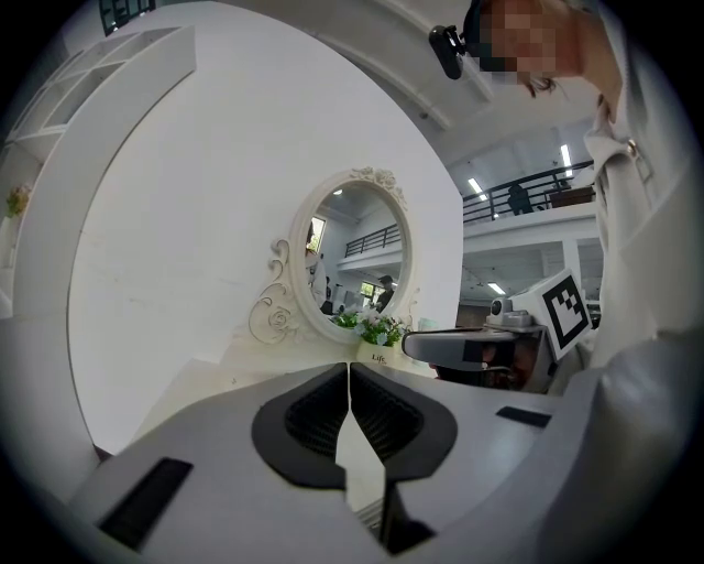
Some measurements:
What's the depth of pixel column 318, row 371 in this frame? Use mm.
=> about 91 millimeters
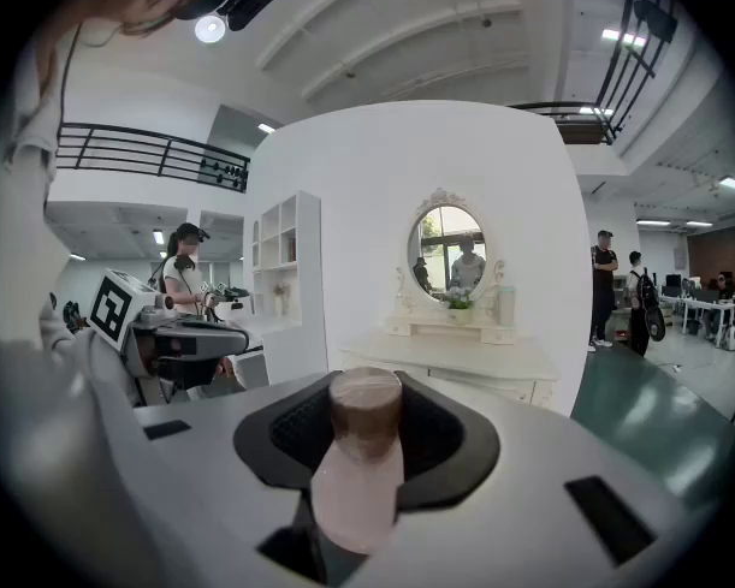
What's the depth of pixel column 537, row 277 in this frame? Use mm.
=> about 187 millimeters
